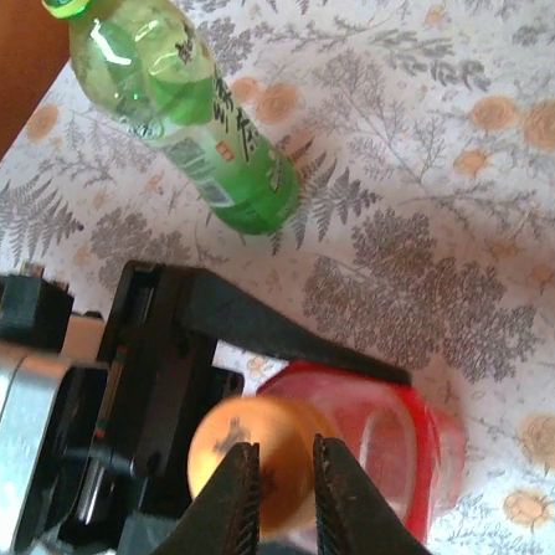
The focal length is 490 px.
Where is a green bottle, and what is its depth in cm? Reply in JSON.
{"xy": [144, 67], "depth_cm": 22.9}
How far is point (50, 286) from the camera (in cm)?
11.3
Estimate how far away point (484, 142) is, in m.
0.332
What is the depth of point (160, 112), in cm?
24.4
